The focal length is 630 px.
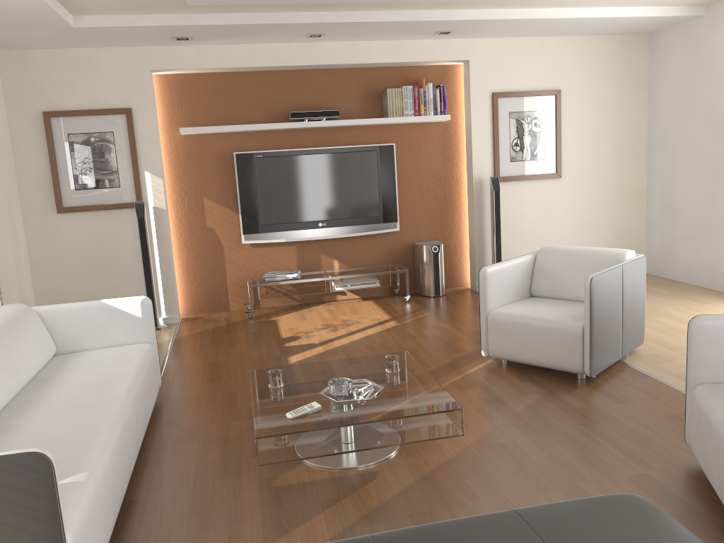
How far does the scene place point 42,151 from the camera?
550cm

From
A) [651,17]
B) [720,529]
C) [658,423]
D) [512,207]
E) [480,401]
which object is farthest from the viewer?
[512,207]

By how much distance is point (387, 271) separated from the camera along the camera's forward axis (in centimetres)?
611

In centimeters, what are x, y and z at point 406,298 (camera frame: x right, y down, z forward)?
(44, 26, 618)

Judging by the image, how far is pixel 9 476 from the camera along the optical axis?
1.70m

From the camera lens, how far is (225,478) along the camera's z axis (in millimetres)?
2863

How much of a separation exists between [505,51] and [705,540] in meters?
5.07

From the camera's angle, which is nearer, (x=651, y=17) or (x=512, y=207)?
(x=651, y=17)

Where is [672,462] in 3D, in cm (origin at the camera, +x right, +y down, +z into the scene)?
(136, 84, 275)

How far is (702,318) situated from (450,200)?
4.10 metres

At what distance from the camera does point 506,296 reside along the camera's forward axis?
14.0ft

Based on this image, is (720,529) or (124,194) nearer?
(720,529)

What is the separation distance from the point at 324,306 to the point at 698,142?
3.90 m

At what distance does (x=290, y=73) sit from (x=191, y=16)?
1.37 metres

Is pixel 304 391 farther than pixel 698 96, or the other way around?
pixel 698 96

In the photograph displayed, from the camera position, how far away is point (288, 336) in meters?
5.22

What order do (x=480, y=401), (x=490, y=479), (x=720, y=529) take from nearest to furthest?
1. (x=720, y=529)
2. (x=490, y=479)
3. (x=480, y=401)

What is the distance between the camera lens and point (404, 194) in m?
6.47

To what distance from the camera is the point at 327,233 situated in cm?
630

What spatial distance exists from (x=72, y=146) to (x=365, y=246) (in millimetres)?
2880

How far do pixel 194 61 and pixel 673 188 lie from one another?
482cm

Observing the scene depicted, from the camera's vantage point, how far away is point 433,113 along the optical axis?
20.4 ft

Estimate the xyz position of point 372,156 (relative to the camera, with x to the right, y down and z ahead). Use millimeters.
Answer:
(102, -1145, 6250)
